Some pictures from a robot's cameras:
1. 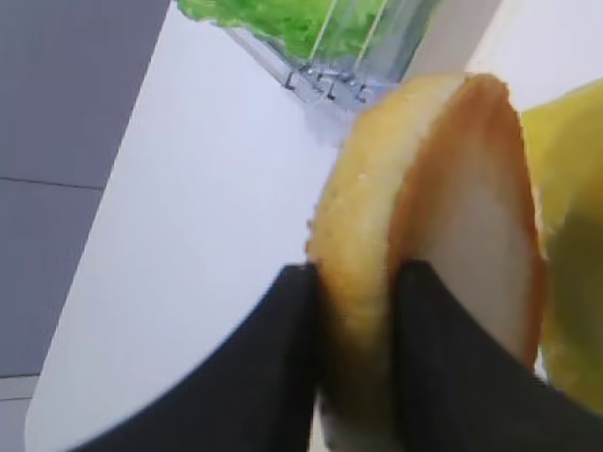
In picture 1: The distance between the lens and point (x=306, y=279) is 11.0 centimetres.
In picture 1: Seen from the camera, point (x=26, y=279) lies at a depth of 99.5 centimetres.
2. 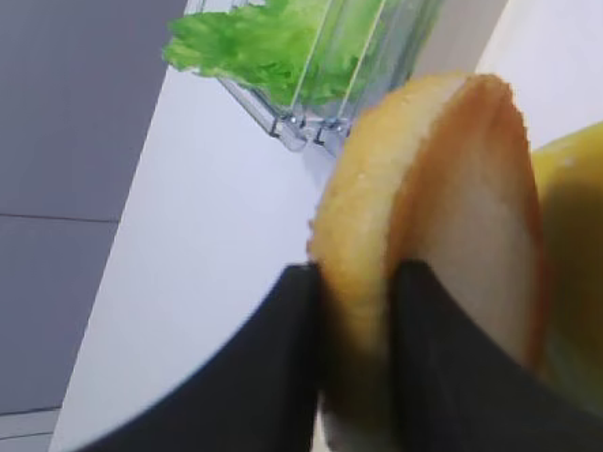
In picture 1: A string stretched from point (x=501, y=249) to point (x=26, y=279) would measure 95.5 centimetres.
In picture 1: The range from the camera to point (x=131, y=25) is 84.3 centimetres.
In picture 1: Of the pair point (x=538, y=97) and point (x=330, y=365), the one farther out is point (x=538, y=97).
